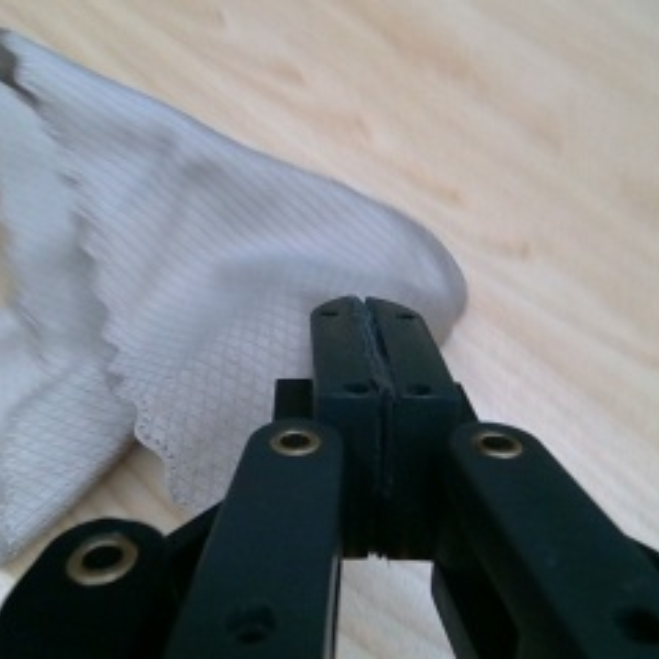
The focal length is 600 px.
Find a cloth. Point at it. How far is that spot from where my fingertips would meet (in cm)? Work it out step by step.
Where the fingertips would meet: pixel (359, 364), depth: about 11.2 cm
Cloth: pixel (185, 243), depth: about 16.2 cm
Ahead = object depth - fingertip depth = 16.2 - 11.2 = 5.0 cm
Right of the fingertips: about -4.3 cm
Down from the fingertips: about -3.0 cm
Straight-line distance = sqrt(ahead^2 + right^2 + down^2) = sqrt(5.0^2 + (-4.3)^2 + (-3.0)^2) = 7.2 cm
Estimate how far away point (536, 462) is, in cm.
6.8
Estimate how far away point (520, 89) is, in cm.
26.4
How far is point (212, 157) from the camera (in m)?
0.161
